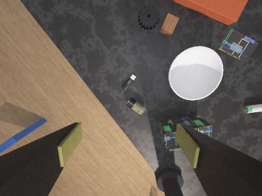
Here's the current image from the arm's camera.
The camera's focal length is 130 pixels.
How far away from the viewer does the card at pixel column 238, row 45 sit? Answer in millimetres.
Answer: 323 mm
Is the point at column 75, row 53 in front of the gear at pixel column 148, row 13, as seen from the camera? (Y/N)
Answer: N
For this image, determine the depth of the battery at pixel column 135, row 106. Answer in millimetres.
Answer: 344 mm
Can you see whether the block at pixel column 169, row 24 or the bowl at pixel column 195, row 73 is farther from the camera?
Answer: the bowl
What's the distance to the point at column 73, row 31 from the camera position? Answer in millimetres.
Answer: 322 mm
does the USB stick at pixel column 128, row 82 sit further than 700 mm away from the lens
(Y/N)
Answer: N
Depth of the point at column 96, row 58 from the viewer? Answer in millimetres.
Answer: 338 mm
